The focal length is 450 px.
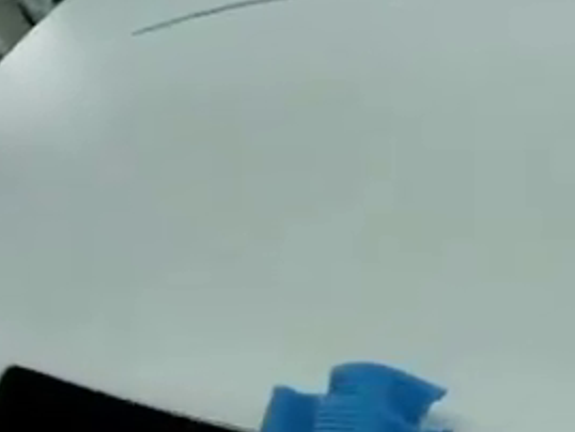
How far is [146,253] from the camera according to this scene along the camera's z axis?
0.728 ft

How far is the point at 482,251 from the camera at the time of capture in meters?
0.163

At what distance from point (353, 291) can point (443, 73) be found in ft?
0.475

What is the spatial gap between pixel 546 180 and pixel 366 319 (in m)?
0.101

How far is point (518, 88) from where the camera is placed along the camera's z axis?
21.5 cm

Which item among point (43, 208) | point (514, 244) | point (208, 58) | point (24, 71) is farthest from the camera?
point (24, 71)

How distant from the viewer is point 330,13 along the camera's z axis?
0.323 meters

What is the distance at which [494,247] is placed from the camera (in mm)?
163

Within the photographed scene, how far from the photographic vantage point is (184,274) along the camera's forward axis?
0.204m

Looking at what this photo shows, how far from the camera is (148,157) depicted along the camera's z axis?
27.5cm

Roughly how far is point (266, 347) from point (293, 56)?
20.4cm

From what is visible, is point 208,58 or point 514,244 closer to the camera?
point 514,244

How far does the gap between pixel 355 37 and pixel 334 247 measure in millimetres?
172

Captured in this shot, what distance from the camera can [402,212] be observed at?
0.186 m

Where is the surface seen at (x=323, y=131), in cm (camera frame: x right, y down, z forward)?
(1.8, -4.5, 23.4)

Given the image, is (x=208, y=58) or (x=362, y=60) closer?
(x=362, y=60)

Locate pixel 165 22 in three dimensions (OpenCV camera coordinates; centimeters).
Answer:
(-12.8, -20.6, 43.1)

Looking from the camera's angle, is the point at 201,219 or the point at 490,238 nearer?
the point at 490,238

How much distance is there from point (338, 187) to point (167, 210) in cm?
9.2

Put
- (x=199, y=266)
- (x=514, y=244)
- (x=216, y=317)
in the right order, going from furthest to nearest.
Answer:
(x=199, y=266), (x=216, y=317), (x=514, y=244)

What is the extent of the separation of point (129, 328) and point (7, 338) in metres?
0.101

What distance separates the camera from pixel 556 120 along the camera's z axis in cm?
19.4

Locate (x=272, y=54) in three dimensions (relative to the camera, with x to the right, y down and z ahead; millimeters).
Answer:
(-12, -115, 306)
